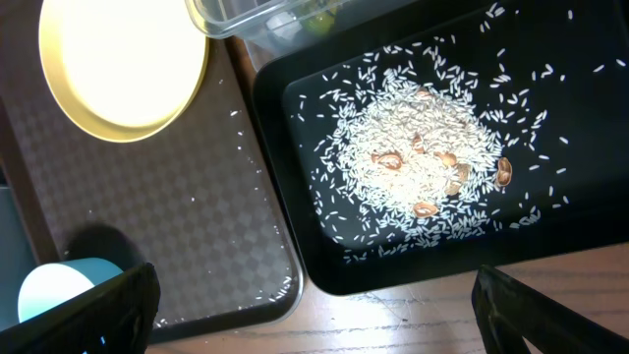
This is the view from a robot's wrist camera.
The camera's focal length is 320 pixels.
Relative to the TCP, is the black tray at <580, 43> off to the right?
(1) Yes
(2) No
1
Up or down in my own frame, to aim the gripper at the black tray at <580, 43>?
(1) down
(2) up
2
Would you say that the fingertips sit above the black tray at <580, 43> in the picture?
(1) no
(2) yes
1
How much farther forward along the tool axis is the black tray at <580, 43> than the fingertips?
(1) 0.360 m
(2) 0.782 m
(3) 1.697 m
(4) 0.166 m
4
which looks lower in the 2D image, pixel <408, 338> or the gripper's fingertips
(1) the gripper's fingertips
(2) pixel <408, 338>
2
